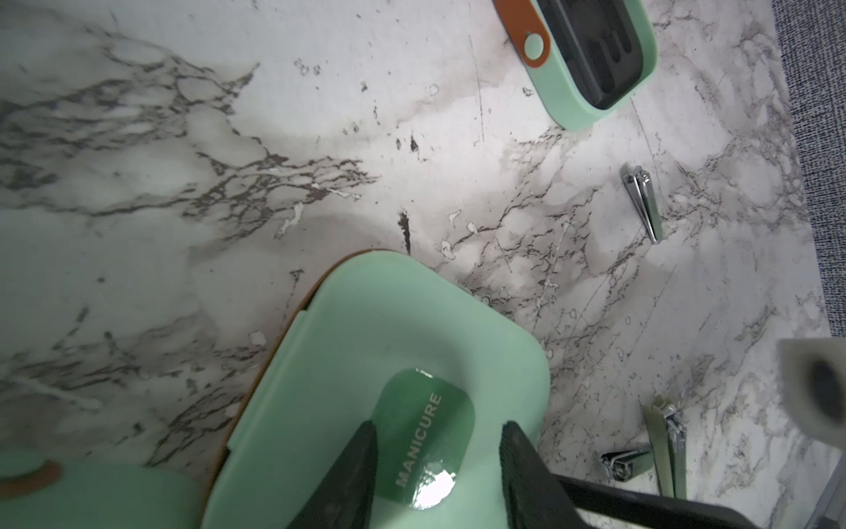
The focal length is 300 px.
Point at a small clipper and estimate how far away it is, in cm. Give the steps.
Location: (636, 179)
Opposite edges: (632, 169), (663, 235)
Size in the image = √((663 - 632)² + (235 - 169)²) = 73 px
True size ≈ 4.8 cm
Depth = focal length · true size / size in the image = 300 · 4.8 / 73 = 19.7 cm
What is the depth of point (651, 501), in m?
0.104
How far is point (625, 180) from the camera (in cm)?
18.2
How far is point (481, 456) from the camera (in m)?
0.094
